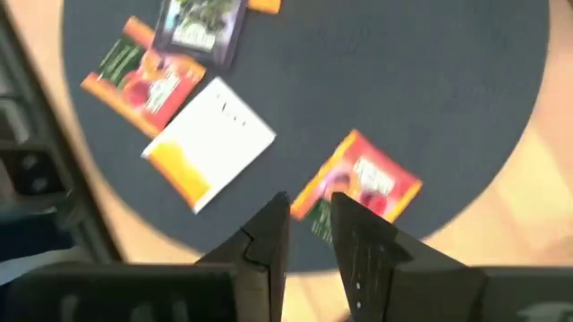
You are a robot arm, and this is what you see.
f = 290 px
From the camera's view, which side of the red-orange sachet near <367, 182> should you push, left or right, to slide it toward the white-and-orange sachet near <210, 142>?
right
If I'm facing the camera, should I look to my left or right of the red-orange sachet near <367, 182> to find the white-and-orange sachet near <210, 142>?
right
